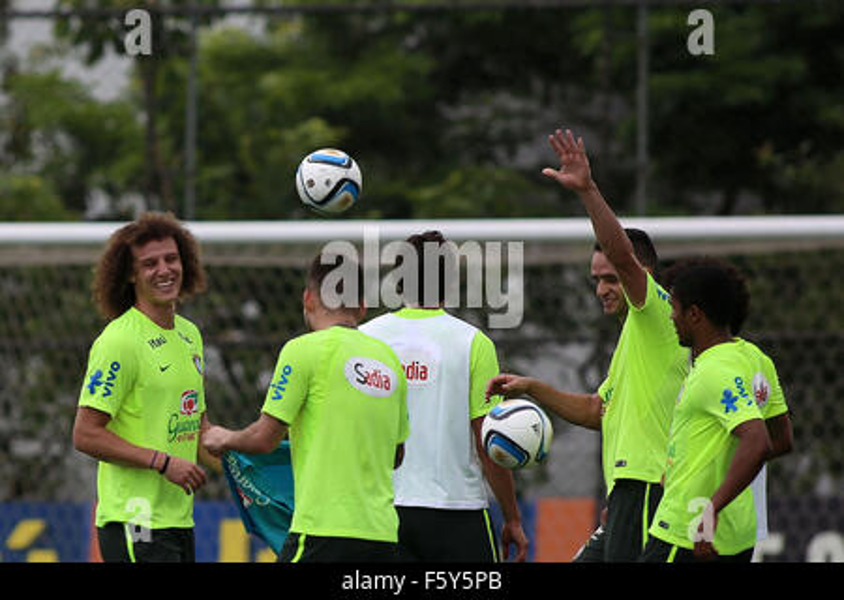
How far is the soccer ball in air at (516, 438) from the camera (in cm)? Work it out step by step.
Opposite edges: (480, 433), (553, 433)
True size ~ 30.6 cm
Apparent size = 553 - 480 = 73 px
Focal length ~ 3060 px
Distance = focal length * true size / apparent size = 3060 * 30.6 / 73 = 1282.7 cm
